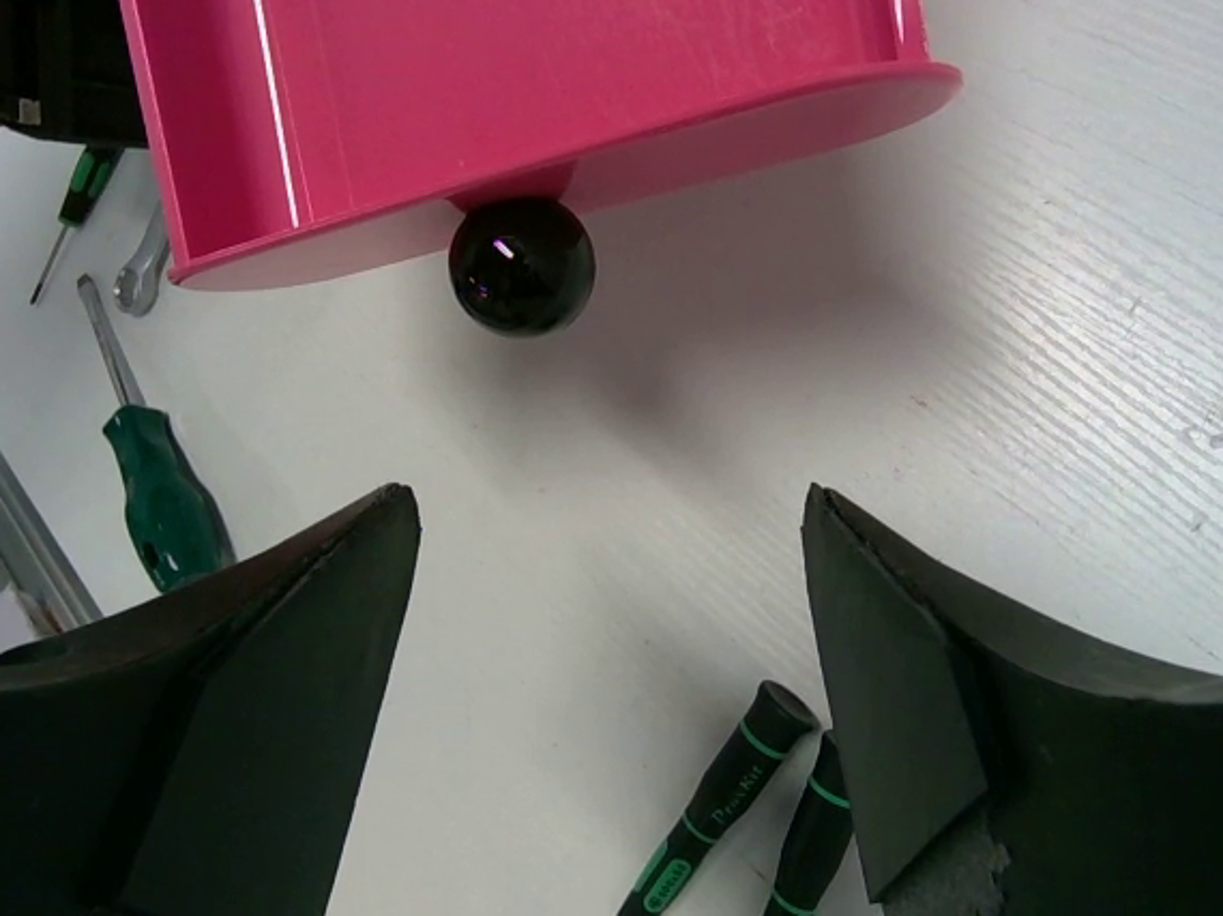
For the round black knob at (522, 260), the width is 3 centimeters.
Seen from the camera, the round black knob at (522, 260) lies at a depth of 16 centimeters.
